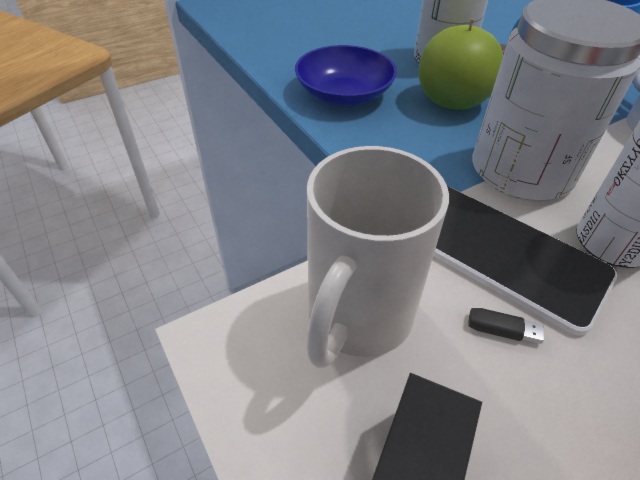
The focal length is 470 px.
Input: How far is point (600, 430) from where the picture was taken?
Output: 257 mm
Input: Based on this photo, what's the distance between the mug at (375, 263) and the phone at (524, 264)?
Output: 156 mm
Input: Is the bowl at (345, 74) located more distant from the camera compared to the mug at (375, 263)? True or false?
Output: true
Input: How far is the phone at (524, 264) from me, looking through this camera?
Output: 325 mm
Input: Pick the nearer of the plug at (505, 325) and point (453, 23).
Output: the plug at (505, 325)
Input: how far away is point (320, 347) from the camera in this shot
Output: 218 mm
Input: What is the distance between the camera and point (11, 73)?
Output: 908 mm
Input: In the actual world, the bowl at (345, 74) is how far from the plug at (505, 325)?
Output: 329 mm
